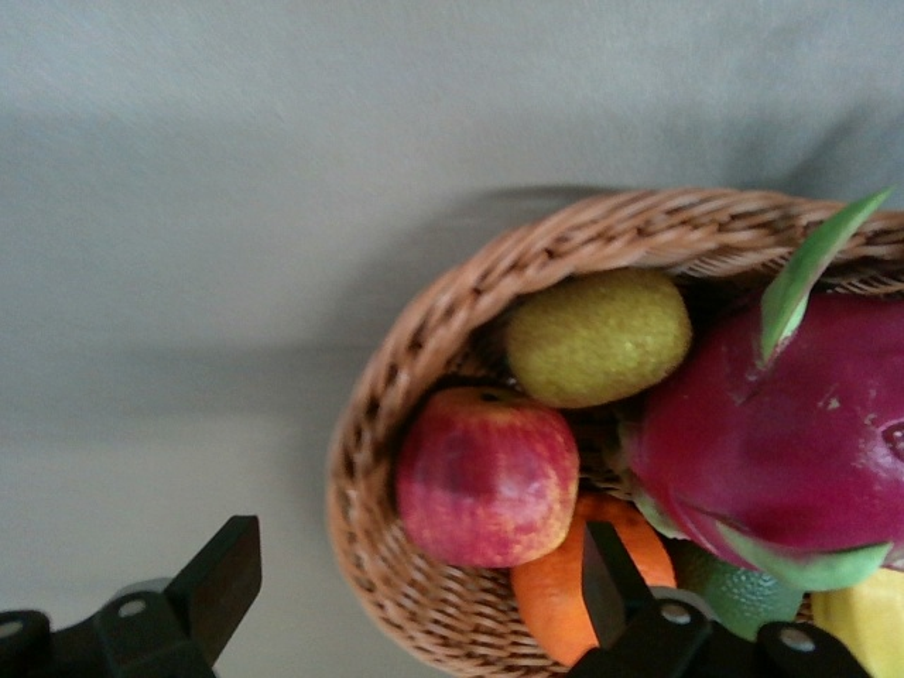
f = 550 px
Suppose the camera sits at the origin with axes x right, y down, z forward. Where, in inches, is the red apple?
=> 0.4, 1.6, 7.5
